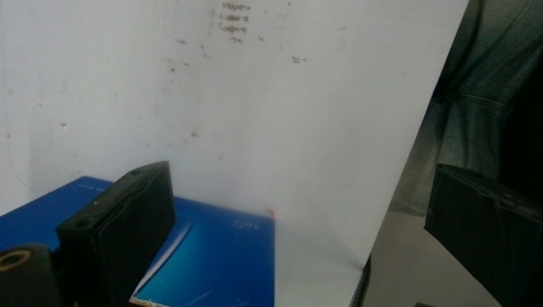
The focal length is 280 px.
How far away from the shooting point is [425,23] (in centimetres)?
29.8

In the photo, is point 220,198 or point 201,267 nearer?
point 201,267

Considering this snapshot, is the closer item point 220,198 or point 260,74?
point 260,74

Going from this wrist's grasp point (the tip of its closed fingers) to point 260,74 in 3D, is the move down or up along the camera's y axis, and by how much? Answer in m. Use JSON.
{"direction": "up", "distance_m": 0.096}

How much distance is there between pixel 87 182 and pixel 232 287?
8.76 inches

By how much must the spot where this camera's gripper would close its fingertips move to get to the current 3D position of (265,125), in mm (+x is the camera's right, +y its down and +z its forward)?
(-17, -40, 213)

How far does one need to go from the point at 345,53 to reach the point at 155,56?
20.9 centimetres

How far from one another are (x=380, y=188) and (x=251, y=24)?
0.246 m

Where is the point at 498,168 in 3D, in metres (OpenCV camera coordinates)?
(0.350, 0.022, 0.425)

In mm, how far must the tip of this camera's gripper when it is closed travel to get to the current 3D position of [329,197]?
250

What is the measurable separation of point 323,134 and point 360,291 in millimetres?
231

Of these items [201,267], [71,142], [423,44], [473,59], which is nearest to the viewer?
[201,267]

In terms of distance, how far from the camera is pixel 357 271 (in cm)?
38.0

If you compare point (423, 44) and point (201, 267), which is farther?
point (423, 44)

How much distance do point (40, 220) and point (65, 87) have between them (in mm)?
155

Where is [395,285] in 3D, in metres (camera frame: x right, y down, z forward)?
(0.517, 0.554, 1.158)

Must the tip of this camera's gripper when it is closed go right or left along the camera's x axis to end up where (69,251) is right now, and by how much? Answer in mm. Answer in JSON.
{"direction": "left", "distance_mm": 53}

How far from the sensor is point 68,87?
1.031 ft

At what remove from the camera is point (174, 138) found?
12.99 inches

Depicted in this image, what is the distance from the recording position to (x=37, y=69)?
0.309 m

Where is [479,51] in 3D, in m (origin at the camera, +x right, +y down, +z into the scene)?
(0.322, -0.159, 0.427)

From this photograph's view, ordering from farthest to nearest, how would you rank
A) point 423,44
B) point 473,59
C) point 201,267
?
point 473,59 → point 423,44 → point 201,267

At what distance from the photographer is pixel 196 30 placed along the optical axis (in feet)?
0.978

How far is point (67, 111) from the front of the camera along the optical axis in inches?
12.67

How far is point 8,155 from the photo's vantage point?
336mm

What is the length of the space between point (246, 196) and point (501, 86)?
1.365 ft

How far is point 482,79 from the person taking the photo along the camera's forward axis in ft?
1.435
